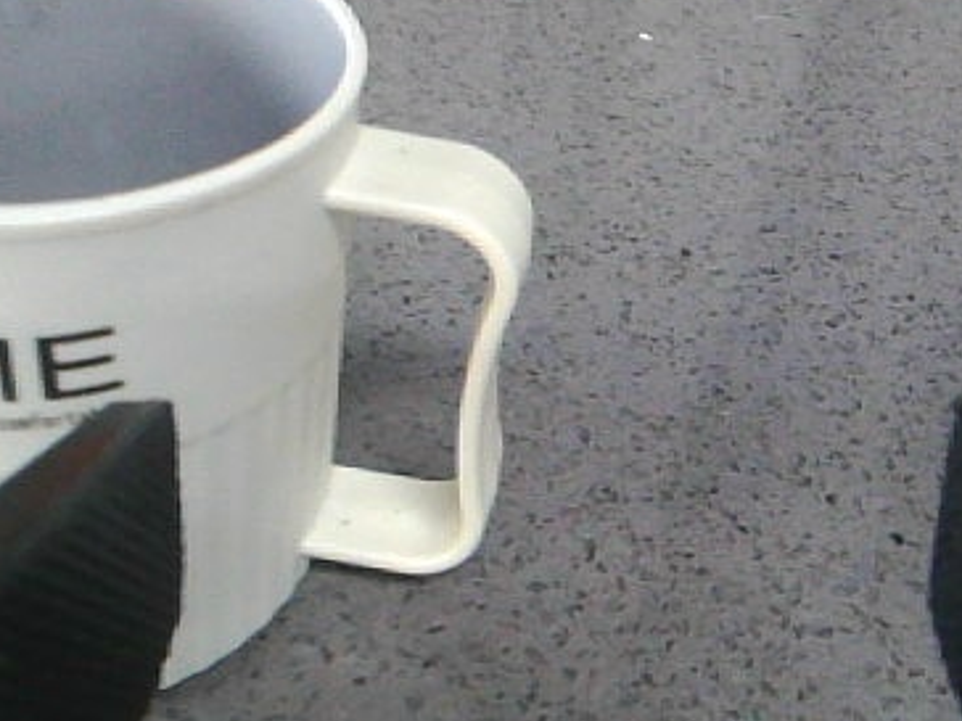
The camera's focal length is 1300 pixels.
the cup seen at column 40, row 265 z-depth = 14.7 centimetres
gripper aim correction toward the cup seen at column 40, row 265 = Left: 6.1 centimetres, then up: 1.1 centimetres
